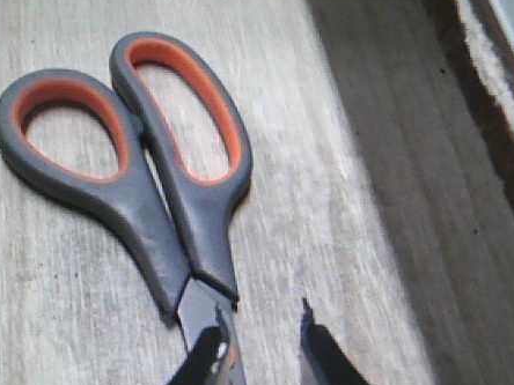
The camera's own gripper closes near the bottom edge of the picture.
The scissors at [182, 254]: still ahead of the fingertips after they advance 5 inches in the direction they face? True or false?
False.

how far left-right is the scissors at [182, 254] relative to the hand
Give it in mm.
27 millimeters left.

